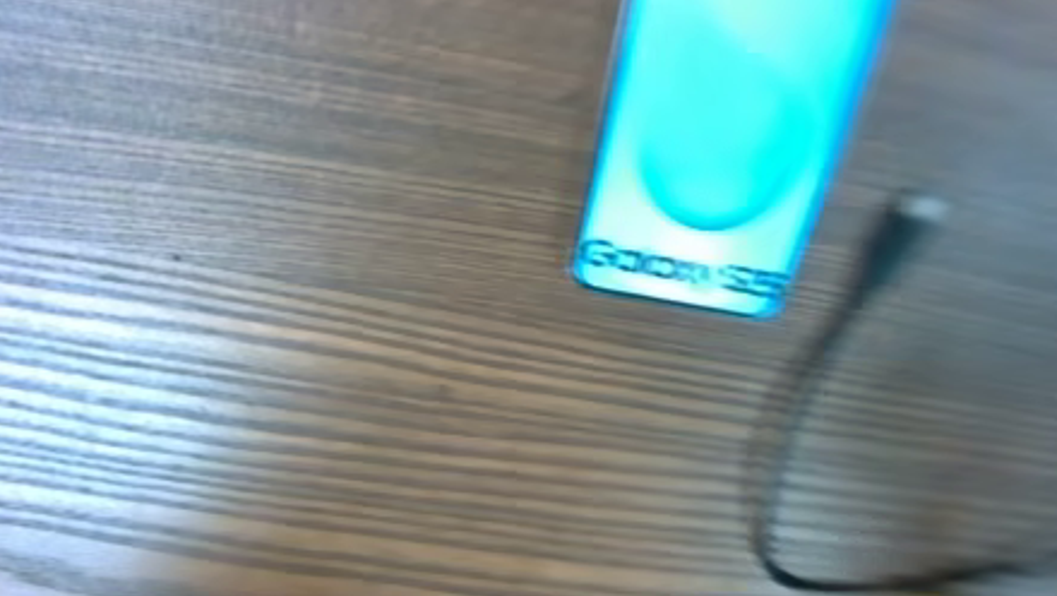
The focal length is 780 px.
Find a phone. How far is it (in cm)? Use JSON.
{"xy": [745, 49], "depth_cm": 21.1}
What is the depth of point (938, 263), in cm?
26.0
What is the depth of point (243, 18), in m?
0.201
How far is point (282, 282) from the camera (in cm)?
23.7
